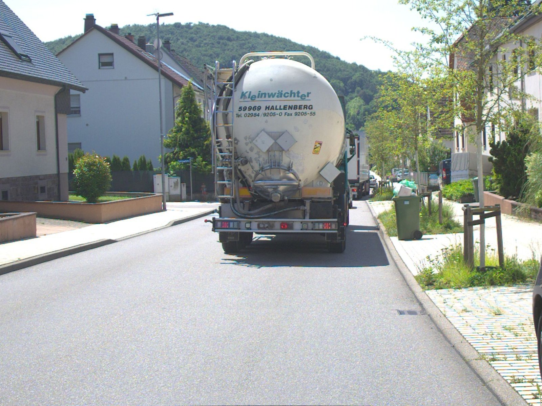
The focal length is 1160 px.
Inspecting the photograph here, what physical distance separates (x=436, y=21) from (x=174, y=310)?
5.44m

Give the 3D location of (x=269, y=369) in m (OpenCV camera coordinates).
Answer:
(-0.01, 1.35, 9.43)

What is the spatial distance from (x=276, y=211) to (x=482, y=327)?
32.6 ft

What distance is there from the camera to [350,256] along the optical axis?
22973 millimetres

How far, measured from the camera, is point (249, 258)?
2236 centimetres

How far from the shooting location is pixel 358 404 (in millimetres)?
7998

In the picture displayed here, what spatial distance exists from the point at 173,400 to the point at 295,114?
1313 centimetres

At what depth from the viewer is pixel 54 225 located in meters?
33.1

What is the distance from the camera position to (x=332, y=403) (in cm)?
790

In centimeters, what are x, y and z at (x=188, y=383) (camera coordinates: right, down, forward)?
(-62, 135, 873)

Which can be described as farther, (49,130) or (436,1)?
(49,130)

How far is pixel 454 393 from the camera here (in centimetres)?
841

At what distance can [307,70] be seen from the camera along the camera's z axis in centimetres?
2113

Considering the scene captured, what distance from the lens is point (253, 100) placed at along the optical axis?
21011 mm

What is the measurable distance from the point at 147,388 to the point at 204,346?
7.08ft

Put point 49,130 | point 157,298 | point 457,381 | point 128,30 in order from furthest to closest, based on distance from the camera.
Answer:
point 128,30
point 49,130
point 157,298
point 457,381

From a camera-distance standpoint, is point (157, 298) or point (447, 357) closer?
point (447, 357)

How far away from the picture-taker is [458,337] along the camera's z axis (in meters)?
11.0

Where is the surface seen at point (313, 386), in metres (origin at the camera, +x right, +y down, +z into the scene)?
(0.31, 1.35, 8.60)

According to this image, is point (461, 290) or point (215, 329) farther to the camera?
point (461, 290)

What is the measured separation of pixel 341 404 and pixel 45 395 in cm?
213

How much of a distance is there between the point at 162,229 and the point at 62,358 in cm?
2341

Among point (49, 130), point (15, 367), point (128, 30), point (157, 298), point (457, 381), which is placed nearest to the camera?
point (457, 381)
